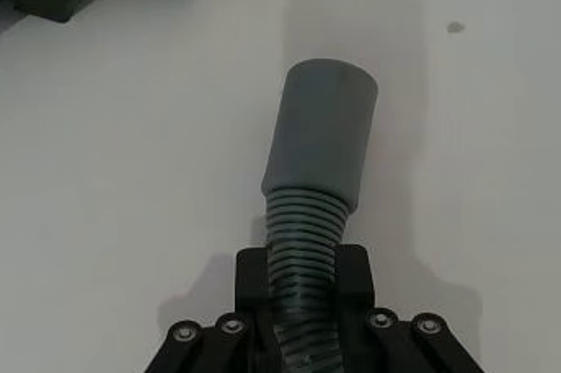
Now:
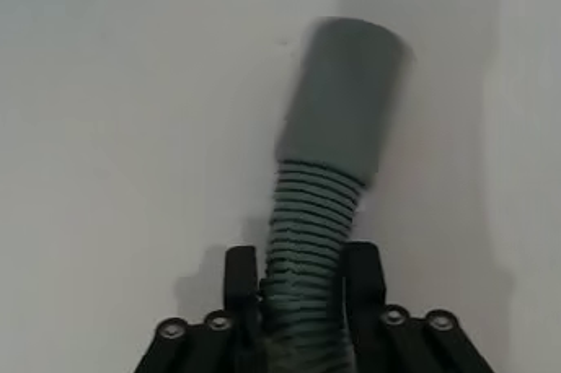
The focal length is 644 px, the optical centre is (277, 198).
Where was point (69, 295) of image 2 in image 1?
[98, 341]
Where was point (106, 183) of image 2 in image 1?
[129, 229]
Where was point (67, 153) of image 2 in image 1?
[88, 204]
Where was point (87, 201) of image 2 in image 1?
[111, 247]
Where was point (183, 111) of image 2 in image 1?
[199, 156]
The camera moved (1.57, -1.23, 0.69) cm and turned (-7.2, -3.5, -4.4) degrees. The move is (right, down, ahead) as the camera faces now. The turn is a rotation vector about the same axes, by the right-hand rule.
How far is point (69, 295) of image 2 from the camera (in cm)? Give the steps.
Same point in image 1: (98, 341)
Lens distortion: small
Without the rotation = (98, 341) rotated by (7.2, 3.5, 4.4) degrees = (136, 244)
Disparity in x = 136 - 69 = 67 px
Pixels from centre = 136 - 277 = -141 px
Depth = (focal length × move right - pixels from centre × move ahead) / disparity = (644 × 1.57 - (-141) × 0.69) / 67 = (1011.08 - (-97.29)) / 67 = 1108.37 / 67 = 16.5 cm
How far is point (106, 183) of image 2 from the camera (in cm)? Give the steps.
Same point in image 1: (129, 229)
Lens distortion: small
Without the rotation = (129, 229) rotated by (7.2, 3.5, 4.4) degrees = (171, 138)
Disparity in x = 171 - 106 = 65 px
Pixels from centre = 171 - 277 = -106 px
Depth = (focal length × move right - pixels from centre × move ahead) / disparity = (644 × 1.57 - (-106) × 0.69) / 65 = (1011.08 - (-73.14)) / 65 = 1084.22 / 65 = 16.7 cm
